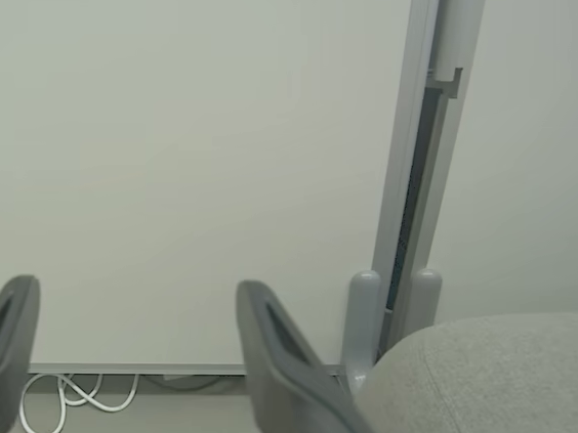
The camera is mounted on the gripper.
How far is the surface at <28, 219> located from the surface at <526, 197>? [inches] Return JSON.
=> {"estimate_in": 25.5}
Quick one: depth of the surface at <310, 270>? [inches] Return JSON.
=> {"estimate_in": 28.6}
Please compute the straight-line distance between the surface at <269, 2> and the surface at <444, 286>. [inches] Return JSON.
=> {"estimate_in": 17.6}
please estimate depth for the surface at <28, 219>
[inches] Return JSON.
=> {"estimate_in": 24.6}
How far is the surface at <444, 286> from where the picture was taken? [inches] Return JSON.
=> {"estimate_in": 30.5}
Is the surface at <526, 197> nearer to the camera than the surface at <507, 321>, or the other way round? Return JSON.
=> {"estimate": "surface at <507, 321>"}
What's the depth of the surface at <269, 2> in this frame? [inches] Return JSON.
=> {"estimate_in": 23.2}
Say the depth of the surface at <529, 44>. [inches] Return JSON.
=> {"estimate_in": 25.9}
